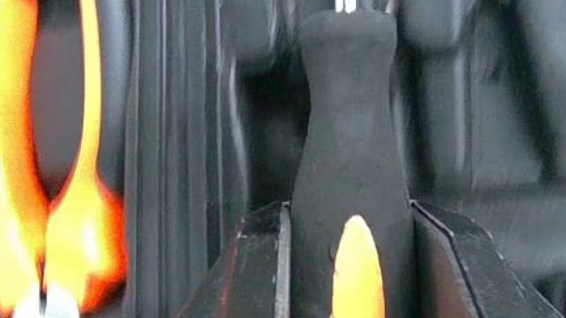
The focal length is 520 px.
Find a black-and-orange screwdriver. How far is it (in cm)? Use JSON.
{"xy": [348, 309], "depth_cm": 7.7}
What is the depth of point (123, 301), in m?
0.107
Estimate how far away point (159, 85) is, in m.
0.110
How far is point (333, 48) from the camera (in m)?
0.086
